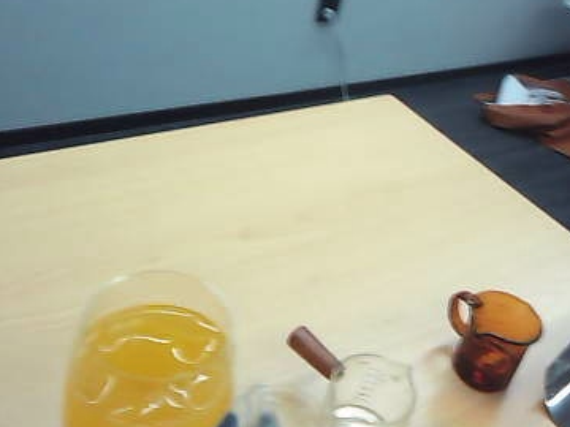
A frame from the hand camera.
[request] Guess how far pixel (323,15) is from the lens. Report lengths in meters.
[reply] Approx. 2.41 meters.
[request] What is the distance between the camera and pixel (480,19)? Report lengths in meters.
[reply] Approx. 2.84 meters.
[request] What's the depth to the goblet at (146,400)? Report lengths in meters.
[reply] Approx. 0.31 meters.
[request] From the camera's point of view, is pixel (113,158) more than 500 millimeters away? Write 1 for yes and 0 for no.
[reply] 1
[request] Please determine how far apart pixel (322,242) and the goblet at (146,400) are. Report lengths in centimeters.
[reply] Approx. 41 centimeters.
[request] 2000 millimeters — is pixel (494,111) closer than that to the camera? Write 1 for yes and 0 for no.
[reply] 0
